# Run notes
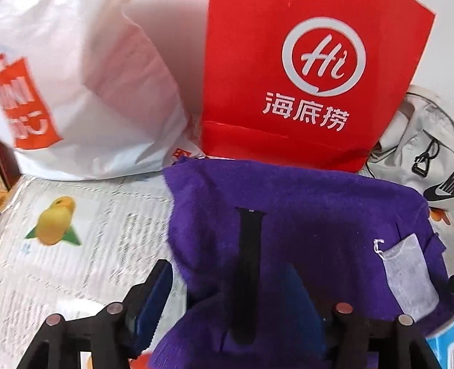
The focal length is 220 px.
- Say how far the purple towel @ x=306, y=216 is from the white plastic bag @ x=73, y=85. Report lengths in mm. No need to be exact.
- 256 millimeters.
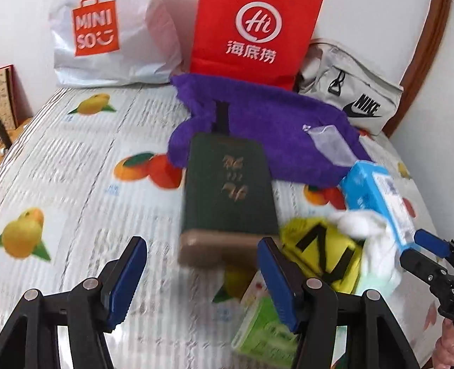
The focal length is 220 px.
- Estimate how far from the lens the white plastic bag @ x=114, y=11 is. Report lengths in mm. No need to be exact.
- 206 millimeters.
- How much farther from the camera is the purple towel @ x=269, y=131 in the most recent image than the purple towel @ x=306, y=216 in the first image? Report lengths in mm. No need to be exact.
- 110 millimeters.
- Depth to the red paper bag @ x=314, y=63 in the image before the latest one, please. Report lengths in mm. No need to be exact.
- 181 millimeters.
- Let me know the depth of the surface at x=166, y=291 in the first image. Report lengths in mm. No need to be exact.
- 97 millimeters.
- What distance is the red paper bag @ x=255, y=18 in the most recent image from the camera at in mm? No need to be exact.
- 309 millimeters.
